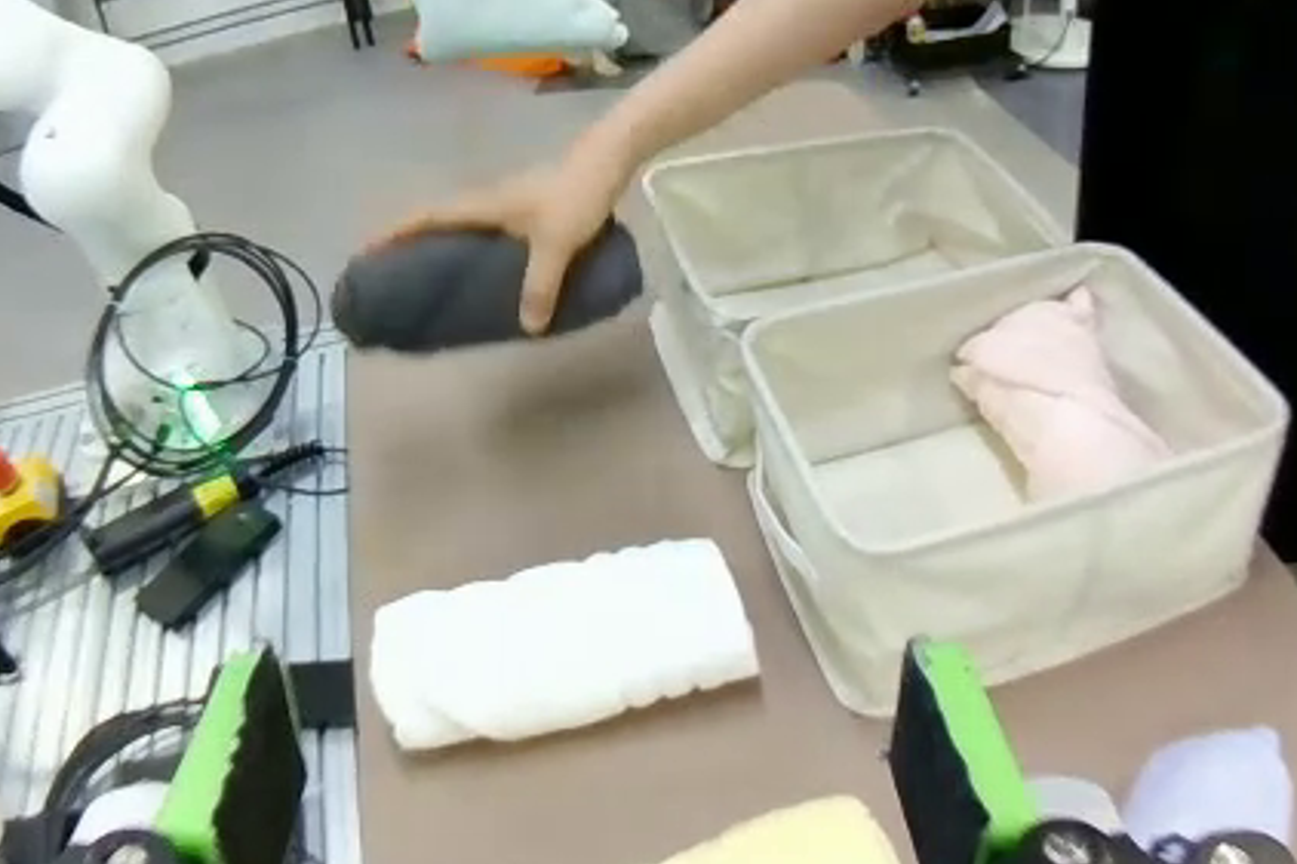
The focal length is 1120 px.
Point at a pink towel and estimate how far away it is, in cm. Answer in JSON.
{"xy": [1040, 379], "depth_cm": 69.2}
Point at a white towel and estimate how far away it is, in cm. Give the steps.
Pixel: (560, 647)
Edge pixels: (376, 688), (742, 605)
Size in the image = sqrt((742 - 376)**2 + (688 - 605)**2) = 375 px
Physical size ~ 21.2 cm
Distance from the camera = focal length * physical size / size in the image = 1120 * 21.2 / 375 = 63.3 cm
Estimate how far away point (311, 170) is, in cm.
335.6
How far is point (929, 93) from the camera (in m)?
3.198
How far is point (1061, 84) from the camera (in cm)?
316.7
